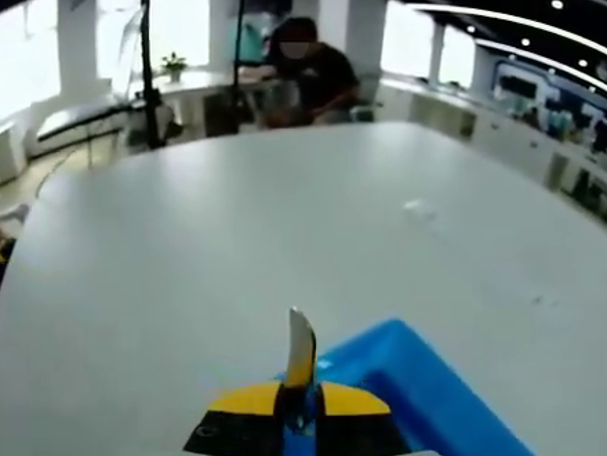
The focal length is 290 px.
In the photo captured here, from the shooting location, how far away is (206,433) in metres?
0.060

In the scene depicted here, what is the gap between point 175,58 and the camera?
240.1 centimetres

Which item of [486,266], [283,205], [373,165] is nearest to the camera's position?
[486,266]

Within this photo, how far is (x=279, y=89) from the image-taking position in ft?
6.860

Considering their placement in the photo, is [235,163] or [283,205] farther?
[235,163]

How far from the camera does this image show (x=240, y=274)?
0.284m

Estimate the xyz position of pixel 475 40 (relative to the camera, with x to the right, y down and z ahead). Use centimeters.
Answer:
(344.2, -378.8, 420.7)

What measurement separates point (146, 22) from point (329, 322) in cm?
87.0

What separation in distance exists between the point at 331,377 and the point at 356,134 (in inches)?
27.37

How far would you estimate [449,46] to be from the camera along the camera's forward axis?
421.9cm

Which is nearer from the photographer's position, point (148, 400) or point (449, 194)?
point (148, 400)

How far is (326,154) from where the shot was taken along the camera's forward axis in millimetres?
595

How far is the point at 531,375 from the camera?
0.608 ft

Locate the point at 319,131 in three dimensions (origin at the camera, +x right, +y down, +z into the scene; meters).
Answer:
(0.042, -0.254, 0.743)

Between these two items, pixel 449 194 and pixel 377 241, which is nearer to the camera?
pixel 377 241

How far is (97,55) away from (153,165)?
146.94 inches

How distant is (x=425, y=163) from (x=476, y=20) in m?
5.502

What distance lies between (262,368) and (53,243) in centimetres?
34.1

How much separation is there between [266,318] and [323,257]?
0.102m

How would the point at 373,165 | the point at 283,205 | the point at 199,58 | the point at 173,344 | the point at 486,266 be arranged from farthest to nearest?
the point at 199,58 > the point at 373,165 > the point at 283,205 > the point at 486,266 > the point at 173,344

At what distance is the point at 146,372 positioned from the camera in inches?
7.15

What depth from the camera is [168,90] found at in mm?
1782

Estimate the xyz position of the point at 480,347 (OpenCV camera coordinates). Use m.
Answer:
(0.165, 0.109, 0.218)
